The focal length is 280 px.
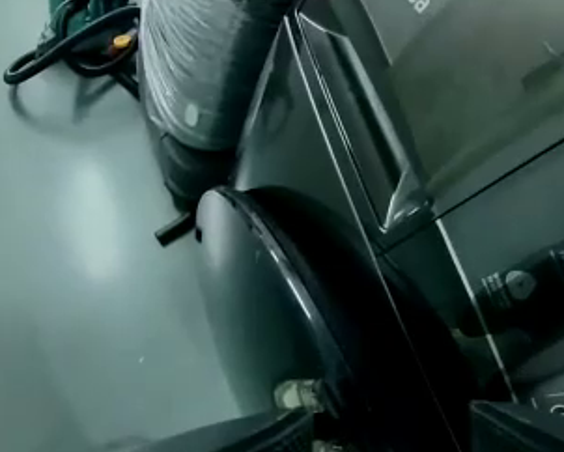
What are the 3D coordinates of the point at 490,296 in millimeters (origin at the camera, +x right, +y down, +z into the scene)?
(74, 24, 81)

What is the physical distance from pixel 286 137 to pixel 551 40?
181mm

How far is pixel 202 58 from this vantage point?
534 millimetres

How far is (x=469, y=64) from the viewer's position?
0.279ft

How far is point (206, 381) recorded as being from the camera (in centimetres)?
68.2

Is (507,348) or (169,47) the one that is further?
(169,47)

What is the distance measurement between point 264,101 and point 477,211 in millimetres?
226

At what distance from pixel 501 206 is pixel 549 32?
64 mm

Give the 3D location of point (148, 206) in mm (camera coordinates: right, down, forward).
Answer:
(-402, -64, 887)

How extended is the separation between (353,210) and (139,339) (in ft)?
2.46

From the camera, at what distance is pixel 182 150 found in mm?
736

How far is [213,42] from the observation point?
1.654 feet

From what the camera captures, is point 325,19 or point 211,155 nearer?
point 325,19

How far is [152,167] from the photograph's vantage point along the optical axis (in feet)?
3.10

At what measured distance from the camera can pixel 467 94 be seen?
0.09m

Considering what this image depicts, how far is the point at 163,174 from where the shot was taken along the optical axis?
86.4cm

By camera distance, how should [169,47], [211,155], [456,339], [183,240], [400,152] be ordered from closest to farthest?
1. [456,339]
2. [400,152]
3. [169,47]
4. [211,155]
5. [183,240]

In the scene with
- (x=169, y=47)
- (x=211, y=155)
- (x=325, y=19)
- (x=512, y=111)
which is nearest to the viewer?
(x=512, y=111)

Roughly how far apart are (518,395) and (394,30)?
0.17 metres

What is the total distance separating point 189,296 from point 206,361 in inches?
7.07

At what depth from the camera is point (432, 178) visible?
10.4 cm

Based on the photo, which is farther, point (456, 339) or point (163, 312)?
point (163, 312)

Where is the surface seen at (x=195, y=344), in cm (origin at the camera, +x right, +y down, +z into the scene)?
(-23.9, 29.6, 72.4)
